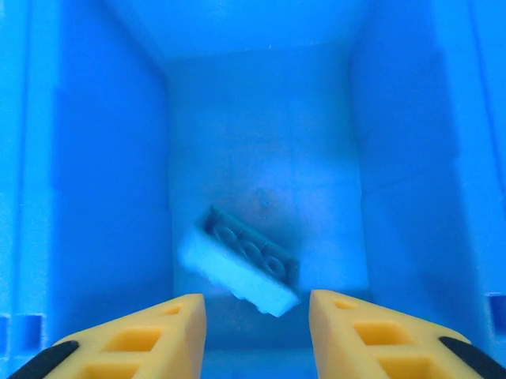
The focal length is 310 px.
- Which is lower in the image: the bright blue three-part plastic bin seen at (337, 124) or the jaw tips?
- the jaw tips
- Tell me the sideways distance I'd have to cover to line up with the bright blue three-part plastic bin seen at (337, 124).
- right 2.2 in
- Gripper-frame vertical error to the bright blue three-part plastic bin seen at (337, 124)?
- up 0.9 in
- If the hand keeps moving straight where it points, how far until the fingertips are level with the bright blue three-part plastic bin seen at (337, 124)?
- 5.4 in
